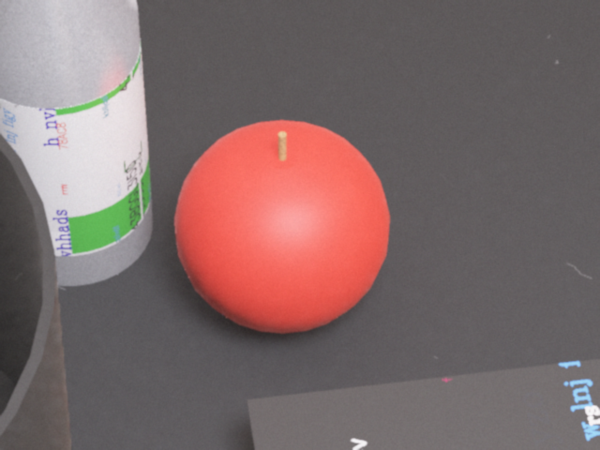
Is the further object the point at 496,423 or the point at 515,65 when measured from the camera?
the point at 515,65

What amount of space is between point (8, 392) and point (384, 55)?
0.198 m

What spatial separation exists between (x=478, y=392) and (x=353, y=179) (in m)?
0.075

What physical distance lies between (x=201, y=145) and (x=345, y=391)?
138 millimetres

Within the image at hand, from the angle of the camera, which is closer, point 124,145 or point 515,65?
point 124,145

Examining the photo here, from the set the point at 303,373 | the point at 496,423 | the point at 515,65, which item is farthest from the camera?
the point at 515,65

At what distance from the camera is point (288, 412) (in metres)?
0.597

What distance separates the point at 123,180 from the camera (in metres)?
0.639

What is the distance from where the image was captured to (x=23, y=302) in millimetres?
586

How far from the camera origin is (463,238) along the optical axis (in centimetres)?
67.9

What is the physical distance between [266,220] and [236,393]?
6.1 centimetres

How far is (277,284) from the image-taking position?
0.612 m

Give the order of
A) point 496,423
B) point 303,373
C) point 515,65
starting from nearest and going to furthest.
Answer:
point 496,423
point 303,373
point 515,65

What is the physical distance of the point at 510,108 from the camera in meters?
0.720

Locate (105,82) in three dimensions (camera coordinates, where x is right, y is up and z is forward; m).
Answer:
(-0.058, 0.042, 0.604)

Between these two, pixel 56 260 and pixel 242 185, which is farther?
pixel 56 260

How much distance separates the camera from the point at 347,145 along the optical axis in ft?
2.076

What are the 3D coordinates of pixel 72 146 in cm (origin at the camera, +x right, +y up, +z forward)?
(-6.9, 2.4, 61.6)

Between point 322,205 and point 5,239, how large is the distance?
97 millimetres

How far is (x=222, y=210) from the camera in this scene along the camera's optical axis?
2.011 feet

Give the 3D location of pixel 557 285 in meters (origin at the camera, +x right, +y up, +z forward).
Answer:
(0.084, -0.020, 0.666)

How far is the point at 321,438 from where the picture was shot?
0.591 metres

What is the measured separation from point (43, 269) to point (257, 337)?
145mm
